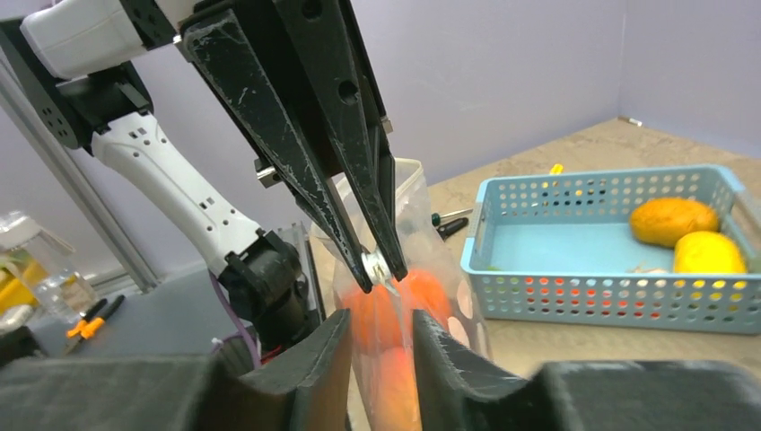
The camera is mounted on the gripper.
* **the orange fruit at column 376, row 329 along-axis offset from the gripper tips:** 24 mm
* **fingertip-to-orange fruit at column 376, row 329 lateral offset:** Left by 3 mm
